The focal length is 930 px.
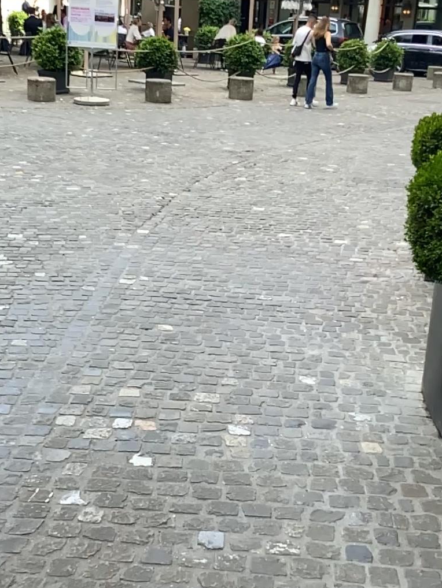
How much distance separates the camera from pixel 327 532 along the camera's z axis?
2878mm

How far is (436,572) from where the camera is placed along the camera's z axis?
2672 millimetres

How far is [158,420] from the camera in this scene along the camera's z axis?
3.71 meters

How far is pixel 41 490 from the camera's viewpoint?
309 cm

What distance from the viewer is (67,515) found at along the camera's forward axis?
9.59 ft

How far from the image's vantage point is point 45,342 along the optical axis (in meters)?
4.57

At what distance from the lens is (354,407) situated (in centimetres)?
391

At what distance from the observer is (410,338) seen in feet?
15.8

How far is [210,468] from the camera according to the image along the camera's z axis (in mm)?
3307
